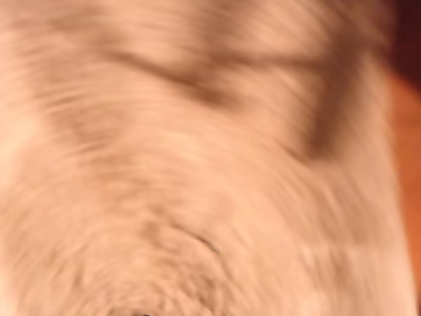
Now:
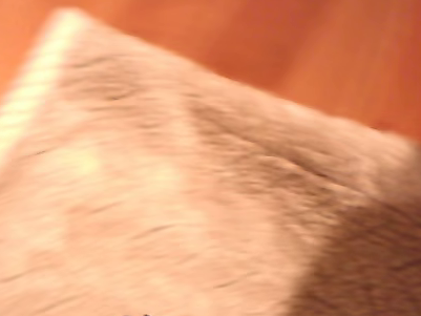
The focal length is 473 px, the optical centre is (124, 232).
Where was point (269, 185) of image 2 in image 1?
out of view
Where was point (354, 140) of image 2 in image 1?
out of view
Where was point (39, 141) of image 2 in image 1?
out of view
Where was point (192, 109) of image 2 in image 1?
out of view
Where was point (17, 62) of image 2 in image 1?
out of view
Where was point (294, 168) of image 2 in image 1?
out of view
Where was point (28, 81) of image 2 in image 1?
out of view
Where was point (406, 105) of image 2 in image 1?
out of view
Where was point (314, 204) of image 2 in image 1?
out of view
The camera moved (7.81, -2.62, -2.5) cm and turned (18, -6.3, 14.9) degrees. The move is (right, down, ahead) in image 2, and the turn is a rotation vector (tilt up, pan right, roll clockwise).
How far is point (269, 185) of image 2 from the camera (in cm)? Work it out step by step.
In image 1: out of view, so can't triangulate
Estimated depth: about 21.7 cm
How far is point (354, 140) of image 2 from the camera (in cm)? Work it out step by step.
In image 1: out of view, so can't triangulate
Estimated depth: about 23.7 cm
